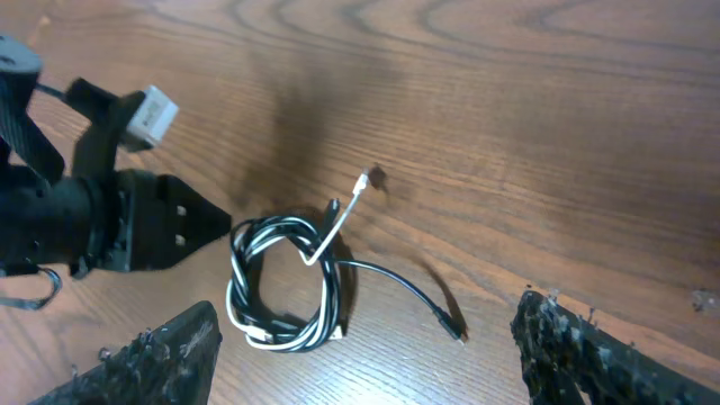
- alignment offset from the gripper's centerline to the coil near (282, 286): 7.0cm to the left, 14.2cm down.
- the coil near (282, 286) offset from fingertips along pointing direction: 20.3cm.
